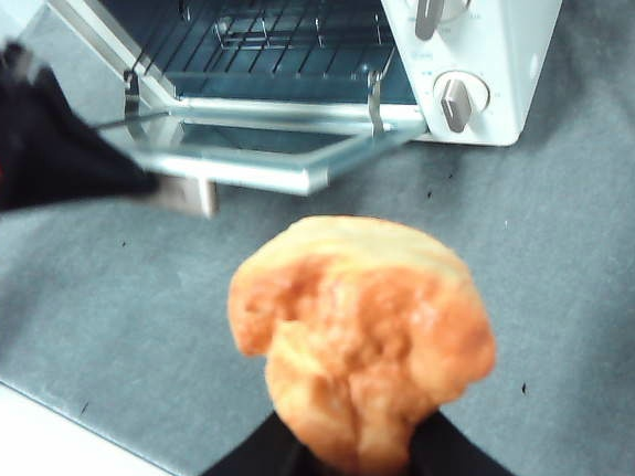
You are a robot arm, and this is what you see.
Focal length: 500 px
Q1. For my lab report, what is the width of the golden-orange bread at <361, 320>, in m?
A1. ~0.043 meters

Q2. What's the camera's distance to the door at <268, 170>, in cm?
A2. ~27.9 centimeters

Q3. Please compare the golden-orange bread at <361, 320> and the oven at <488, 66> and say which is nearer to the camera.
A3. the golden-orange bread

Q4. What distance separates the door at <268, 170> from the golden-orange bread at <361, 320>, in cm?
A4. ~21.3 centimeters

